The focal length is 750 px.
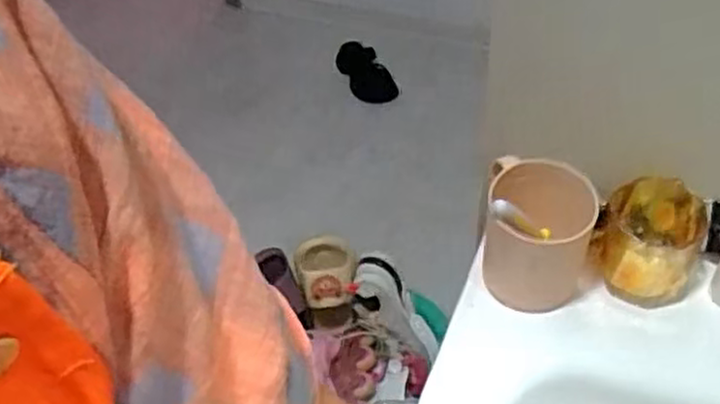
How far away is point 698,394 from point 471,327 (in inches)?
7.46

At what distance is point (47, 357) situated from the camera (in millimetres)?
203

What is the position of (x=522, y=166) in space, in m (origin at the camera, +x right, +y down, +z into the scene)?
(0.143, -0.031, 0.656)

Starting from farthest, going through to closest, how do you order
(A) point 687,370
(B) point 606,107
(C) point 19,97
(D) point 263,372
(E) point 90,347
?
(B) point 606,107 → (A) point 687,370 → (D) point 263,372 → (E) point 90,347 → (C) point 19,97

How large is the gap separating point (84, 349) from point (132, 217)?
0.129 feet

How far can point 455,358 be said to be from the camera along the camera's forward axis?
0.659m

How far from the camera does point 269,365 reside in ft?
0.894

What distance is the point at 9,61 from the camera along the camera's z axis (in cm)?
18.9

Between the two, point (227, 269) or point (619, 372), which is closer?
point (227, 269)

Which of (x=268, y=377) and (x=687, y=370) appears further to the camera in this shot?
(x=687, y=370)

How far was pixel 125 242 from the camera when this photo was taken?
215mm

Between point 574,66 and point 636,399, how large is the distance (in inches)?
42.80

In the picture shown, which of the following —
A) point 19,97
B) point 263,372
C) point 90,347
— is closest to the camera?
point 19,97

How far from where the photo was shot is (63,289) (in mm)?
204

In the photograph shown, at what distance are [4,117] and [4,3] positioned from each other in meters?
0.035

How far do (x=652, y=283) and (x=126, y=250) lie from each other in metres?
0.523

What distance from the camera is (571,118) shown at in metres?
1.766

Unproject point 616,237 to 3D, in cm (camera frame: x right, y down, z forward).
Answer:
(20.9, 2.9, 60.6)

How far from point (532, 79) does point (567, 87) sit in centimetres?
10.8

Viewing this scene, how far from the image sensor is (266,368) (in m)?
0.272

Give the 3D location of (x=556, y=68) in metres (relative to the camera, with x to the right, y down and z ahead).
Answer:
(0.425, -0.289, 1.610)

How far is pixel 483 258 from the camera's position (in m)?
0.671

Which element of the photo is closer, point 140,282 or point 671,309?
point 140,282
